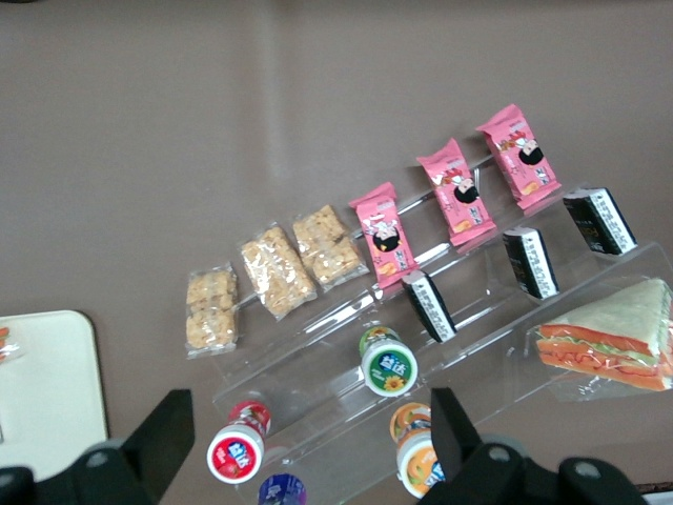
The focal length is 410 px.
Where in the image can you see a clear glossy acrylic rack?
(505,316)

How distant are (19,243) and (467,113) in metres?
0.650

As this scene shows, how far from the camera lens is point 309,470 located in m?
0.571

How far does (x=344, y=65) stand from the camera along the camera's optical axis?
55.3 cm

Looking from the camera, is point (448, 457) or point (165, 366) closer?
point (448, 457)

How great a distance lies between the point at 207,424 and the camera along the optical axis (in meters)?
0.575

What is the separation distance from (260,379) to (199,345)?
0.108 m

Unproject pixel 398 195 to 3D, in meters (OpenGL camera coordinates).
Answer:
(0.079, 0.081, -0.563)

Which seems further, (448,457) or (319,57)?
(319,57)

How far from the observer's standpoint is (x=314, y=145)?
0.558m

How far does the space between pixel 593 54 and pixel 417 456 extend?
57.2 centimetres

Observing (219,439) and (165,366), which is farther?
(165,366)

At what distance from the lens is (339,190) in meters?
0.561

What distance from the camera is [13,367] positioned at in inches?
22.35

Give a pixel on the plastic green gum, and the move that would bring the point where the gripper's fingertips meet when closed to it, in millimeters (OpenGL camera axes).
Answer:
(387, 363), offset (56, -57, -251)

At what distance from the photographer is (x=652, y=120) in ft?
1.838

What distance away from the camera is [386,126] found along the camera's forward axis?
1.830ft

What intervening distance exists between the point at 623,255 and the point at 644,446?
1.134 ft

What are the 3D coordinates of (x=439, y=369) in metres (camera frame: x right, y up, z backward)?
(0.137, -0.164, -0.568)
